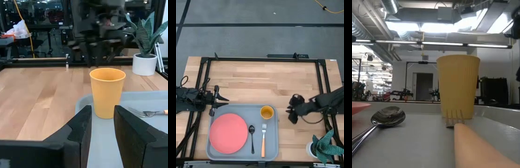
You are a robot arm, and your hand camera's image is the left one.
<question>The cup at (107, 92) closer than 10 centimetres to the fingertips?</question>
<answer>No</answer>
